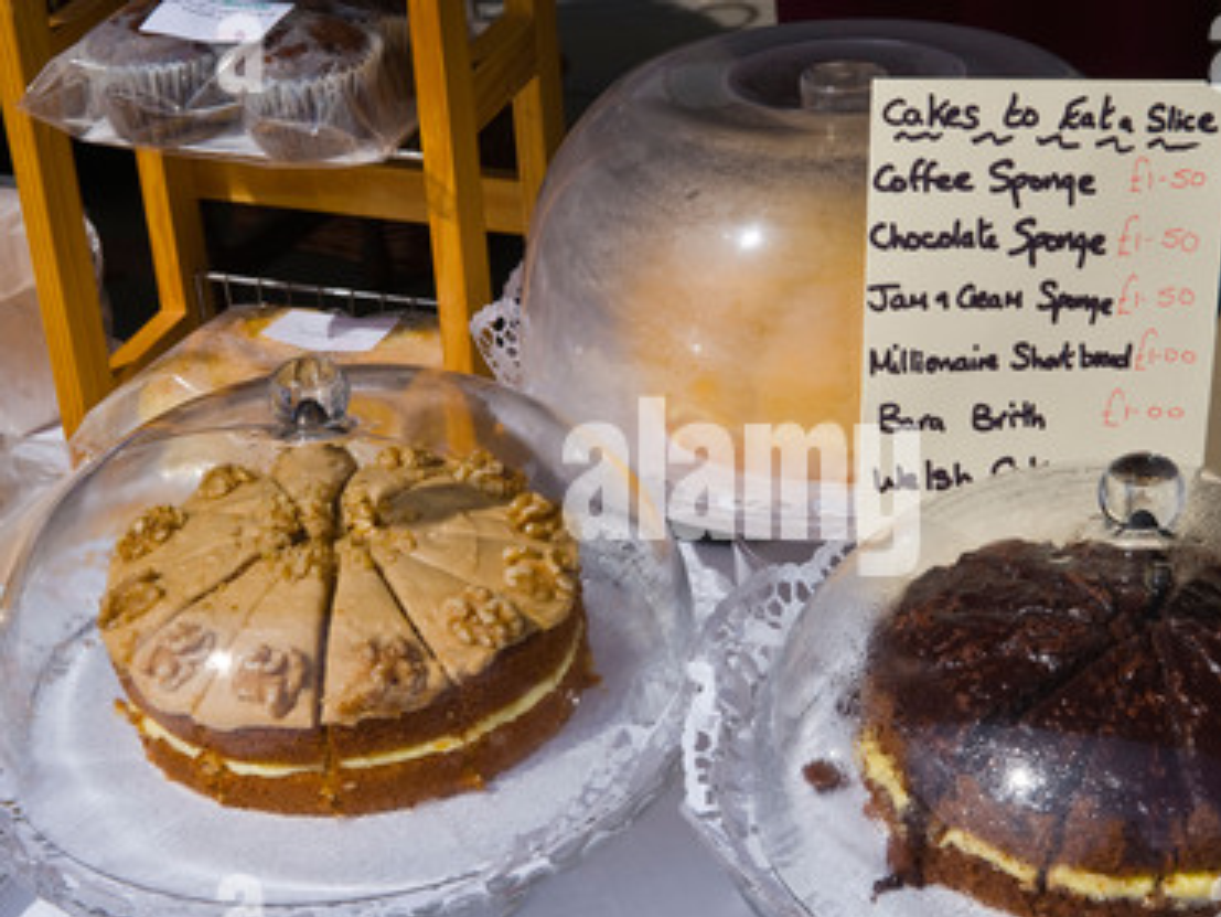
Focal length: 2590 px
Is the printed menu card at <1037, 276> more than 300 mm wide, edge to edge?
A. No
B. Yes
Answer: A.
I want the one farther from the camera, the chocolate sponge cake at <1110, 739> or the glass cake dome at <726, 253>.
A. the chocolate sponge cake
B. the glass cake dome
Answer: B.
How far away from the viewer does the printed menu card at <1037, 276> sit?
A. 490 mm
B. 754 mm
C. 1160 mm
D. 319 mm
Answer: C.
